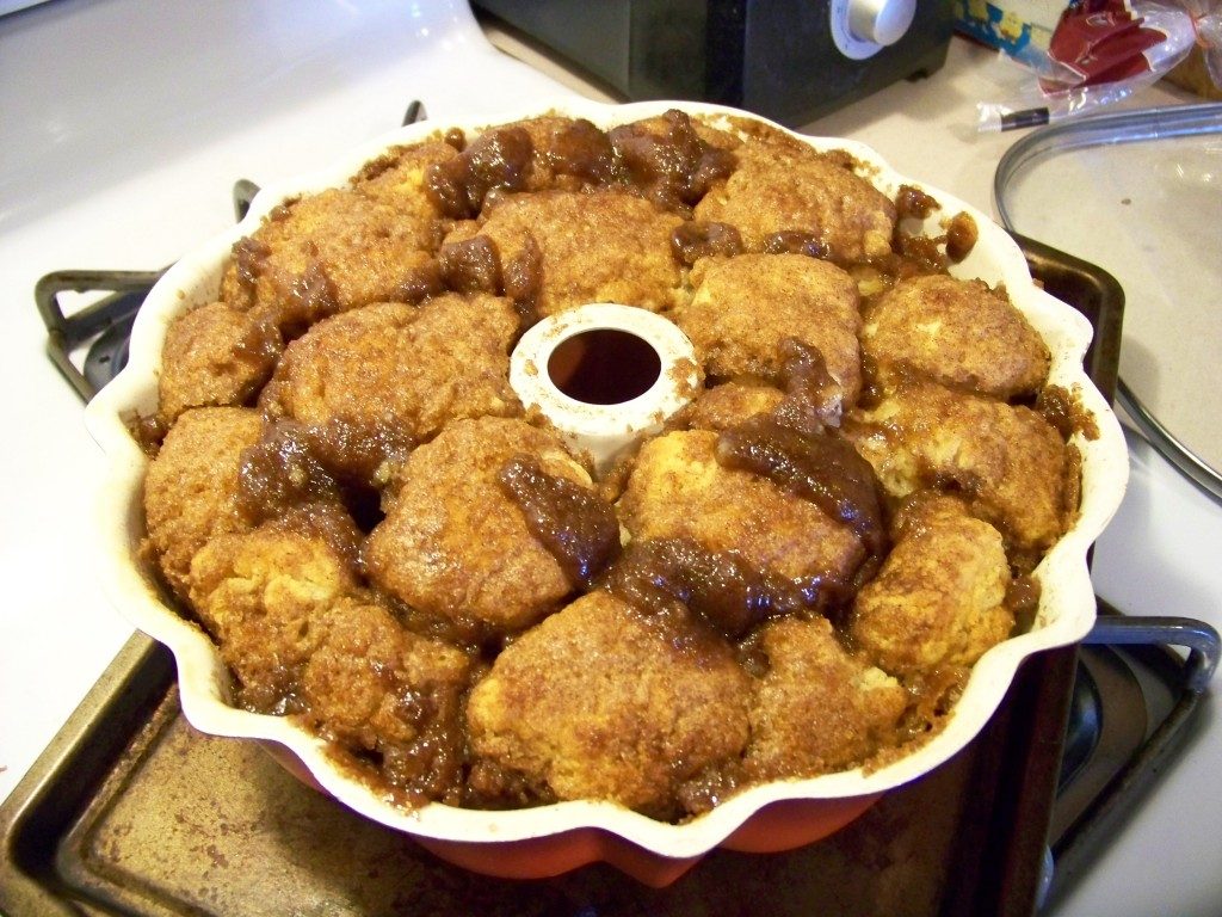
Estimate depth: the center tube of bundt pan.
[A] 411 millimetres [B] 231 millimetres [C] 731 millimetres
[A]

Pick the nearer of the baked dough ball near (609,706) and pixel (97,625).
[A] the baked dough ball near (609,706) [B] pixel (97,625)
[A]

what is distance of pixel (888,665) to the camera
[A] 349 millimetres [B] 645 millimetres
[A]

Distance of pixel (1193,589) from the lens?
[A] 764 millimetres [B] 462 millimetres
[B]

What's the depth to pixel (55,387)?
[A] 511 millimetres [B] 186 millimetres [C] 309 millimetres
[A]

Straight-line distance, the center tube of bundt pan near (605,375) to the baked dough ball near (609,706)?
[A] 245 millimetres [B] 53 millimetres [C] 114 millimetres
[C]

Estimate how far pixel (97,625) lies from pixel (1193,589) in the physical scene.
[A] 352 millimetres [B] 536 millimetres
[A]

